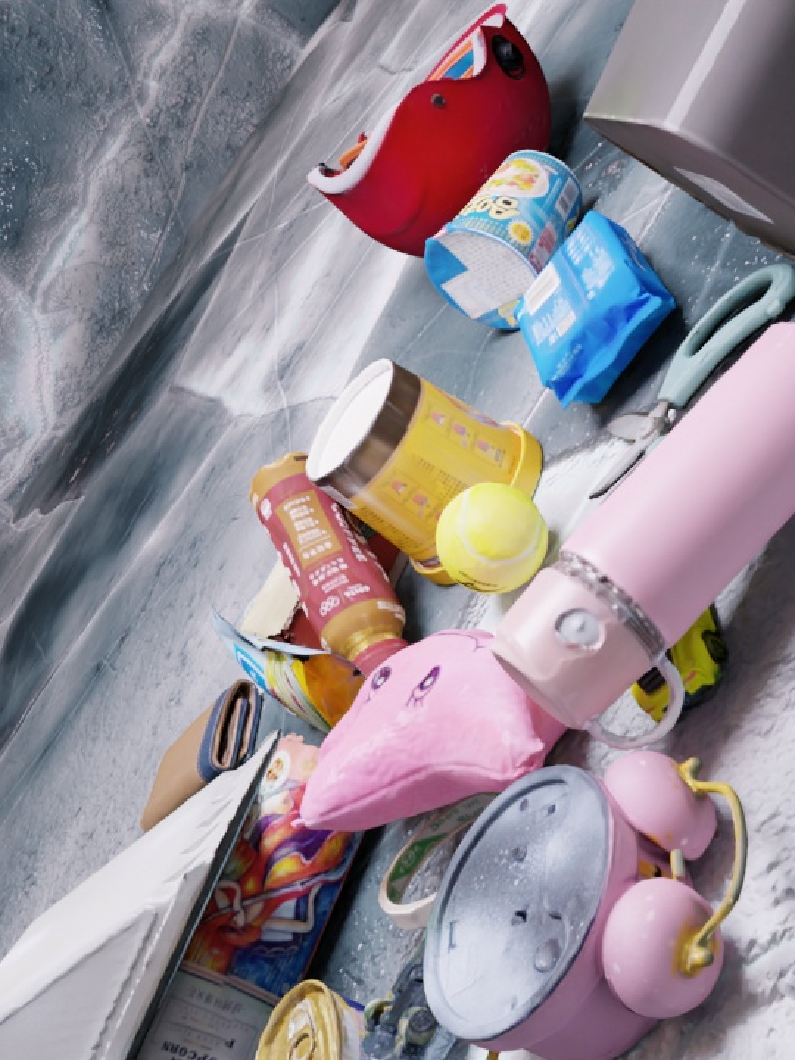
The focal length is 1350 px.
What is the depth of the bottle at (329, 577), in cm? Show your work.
Opposite edges: (277, 460), (379, 665)
True span ~ 14.9 cm
Span in pixels = sqrt((379 - 277)**2 + (665 - 460)**2) = 229 px
Distance from the camera = focal length * true span / span in pixels = 1350 * 14.9 / 229 = 87.8 cm
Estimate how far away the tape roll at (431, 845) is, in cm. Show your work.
Opposite edges: (474, 795), (402, 929)
True span ~ 7.5 cm
Span in pixels = sqrt((474 - 402)**2 + (929 - 795)**2) = 152 px
Distance from the camera = focal length * true span / span in pixels = 1350 * 7.5 / 152 = 66.6 cm
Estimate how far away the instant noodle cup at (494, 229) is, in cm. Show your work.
Opposite edges: (548, 153), (456, 309)
True span ~ 13.6 cm
Span in pixels = sqrt((548 - 456)**2 + (309 - 153)**2) = 181 px
Distance from the camera = focal length * true span / span in pixels = 1350 * 13.6 / 181 = 101.4 cm
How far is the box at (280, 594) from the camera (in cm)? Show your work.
Opposite edges: (250, 636), (375, 531)
True span ~ 11.7 cm
Span in pixels = sqrt((375 - 250)**2 + (636 - 531)**2) = 163 px
Distance from the camera = focal length * true span / span in pixels = 1350 * 11.7 / 163 = 96.9 cm
